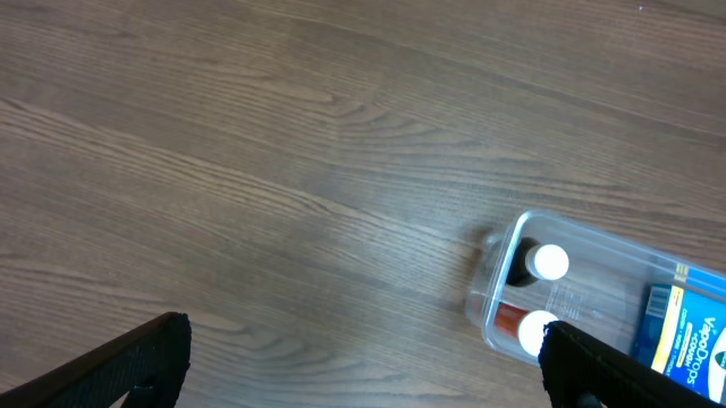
The Euclidean distance from the gripper fingertips to the container at <596, 298> is 43.3 cm.
